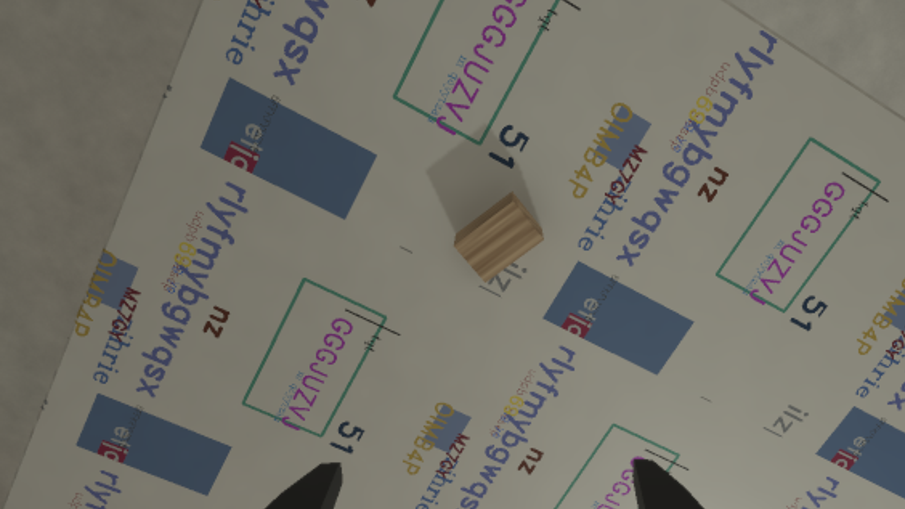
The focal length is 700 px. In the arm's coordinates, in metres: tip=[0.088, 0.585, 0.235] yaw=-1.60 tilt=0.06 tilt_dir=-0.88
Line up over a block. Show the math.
Block: at (498, 236)
Spot straight below the gripper: (494, 187)
Offset right in the picture ≈ 0.002 m
Offset up in the picture ≈ -0.022 m
Picture right, in the arm's axes = (cos(yaw), sin(yaw)) = (cos(-1.60), sin(-1.60)) = (-0.029, -1.000)
Picture up, in the arm's axes = (-sin(yaw), cos(yaw)) = (1.000, -0.029)
Move = offset right × picture right + offset up × picture up = 0.002 × (-0.029, -1.000) + (-0.022) × (1.000, -0.029) = (-0.022, -0.001) m
Target = tip + move = (0.088, 0.585) + (-0.022, -0.001) = (0.066, 0.584) m
Distance to move = √((-0.022)² + (-0.001)²) = 0.022 m
Already lined up (within 0.02 m)? 0.022 ≥ 0.02, so no
